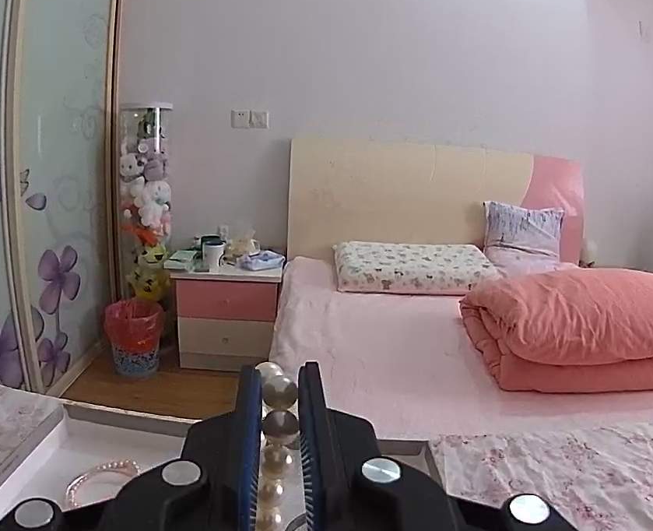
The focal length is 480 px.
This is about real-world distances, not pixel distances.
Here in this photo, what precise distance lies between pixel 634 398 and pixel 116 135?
233.7 centimetres

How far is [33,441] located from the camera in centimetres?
32.2

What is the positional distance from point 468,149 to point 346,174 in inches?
23.69

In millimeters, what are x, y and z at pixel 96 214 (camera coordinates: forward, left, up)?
(2034, 1060, 236)

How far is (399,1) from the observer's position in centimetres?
205.1

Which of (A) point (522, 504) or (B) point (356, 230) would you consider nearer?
(A) point (522, 504)

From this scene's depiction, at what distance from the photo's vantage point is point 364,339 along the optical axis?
1422 millimetres

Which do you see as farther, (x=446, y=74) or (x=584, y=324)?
(x=446, y=74)

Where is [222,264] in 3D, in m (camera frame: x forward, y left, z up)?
(2.046, 0.446, 0.005)

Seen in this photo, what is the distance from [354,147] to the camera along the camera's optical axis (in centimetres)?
215.6

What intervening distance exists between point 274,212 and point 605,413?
1.694m

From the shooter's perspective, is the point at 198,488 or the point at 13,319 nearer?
the point at 198,488

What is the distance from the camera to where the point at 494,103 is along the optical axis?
2.177 metres

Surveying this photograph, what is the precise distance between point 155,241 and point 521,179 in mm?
1760

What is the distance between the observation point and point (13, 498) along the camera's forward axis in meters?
0.281

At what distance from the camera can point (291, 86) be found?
2137 mm

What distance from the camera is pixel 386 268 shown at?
6.055 ft

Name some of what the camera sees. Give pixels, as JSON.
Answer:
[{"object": "white pearl strand", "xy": [273, 477]}]
